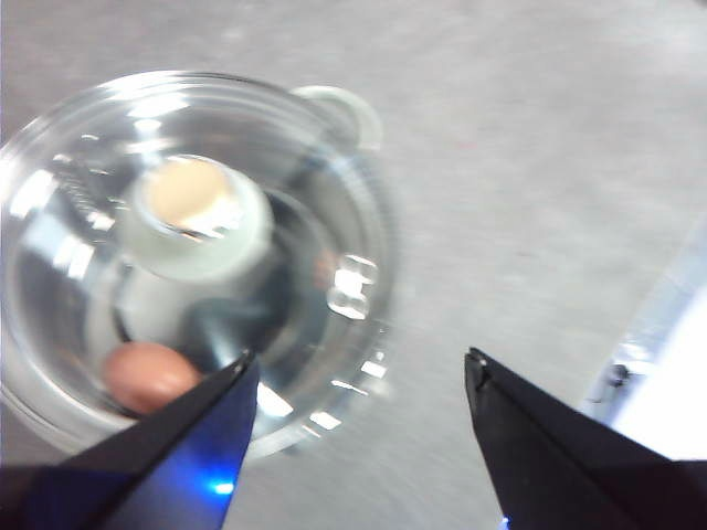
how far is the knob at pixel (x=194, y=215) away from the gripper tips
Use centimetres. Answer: ~14.1 centimeters
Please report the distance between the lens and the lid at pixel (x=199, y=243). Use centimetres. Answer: ~24.7 centimeters
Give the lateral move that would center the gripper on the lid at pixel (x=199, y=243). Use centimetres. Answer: Left by 8.0 centimeters
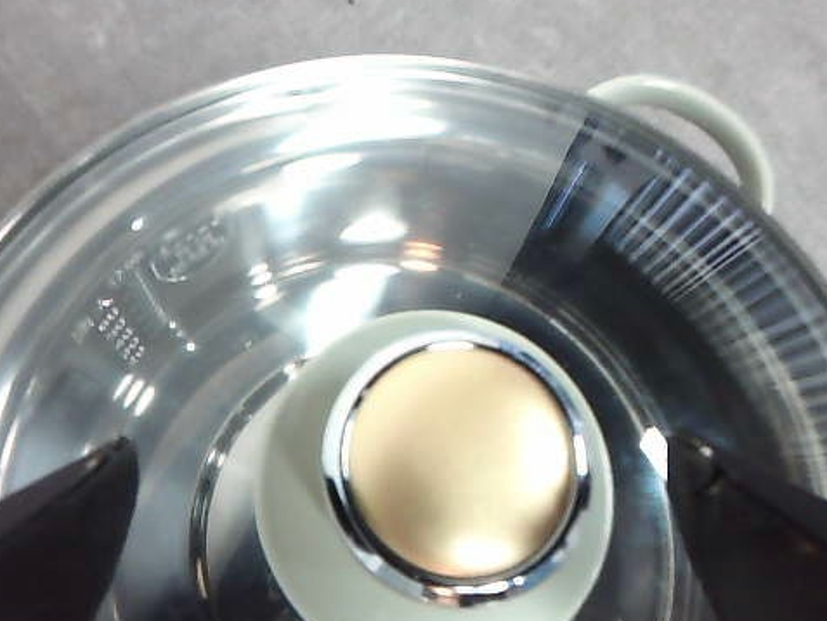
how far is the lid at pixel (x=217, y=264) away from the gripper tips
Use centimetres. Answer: ~11.7 centimeters
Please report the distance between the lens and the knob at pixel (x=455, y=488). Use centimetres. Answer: ~13.0 centimeters
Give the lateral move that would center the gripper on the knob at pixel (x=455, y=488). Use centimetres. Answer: Right by 0.9 centimeters
